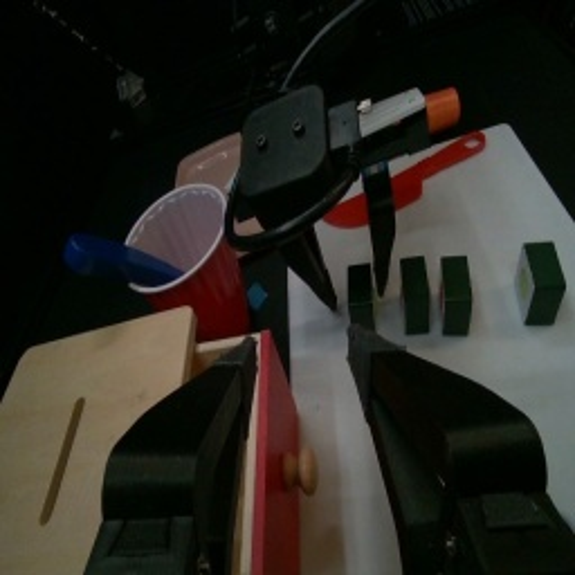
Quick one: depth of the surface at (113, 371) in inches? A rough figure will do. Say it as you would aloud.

Nine inches.

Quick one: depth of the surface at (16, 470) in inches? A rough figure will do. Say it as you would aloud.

Eight inches.

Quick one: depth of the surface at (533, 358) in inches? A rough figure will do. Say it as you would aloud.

Ten inches.

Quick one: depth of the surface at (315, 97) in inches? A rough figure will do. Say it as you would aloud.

Eight inches.

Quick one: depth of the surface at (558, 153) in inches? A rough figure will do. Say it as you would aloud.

Thirteen inches.

